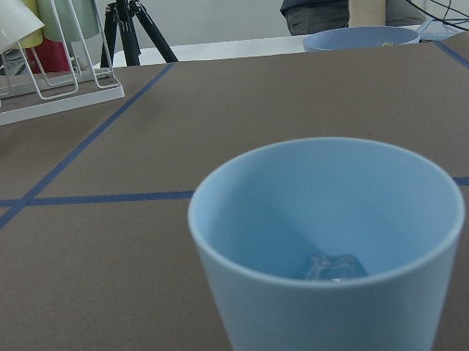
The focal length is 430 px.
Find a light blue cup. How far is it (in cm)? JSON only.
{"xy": [288, 201], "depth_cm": 15.9}
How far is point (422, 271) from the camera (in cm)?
9.6
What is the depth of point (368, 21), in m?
1.202
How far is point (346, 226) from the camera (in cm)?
16.2
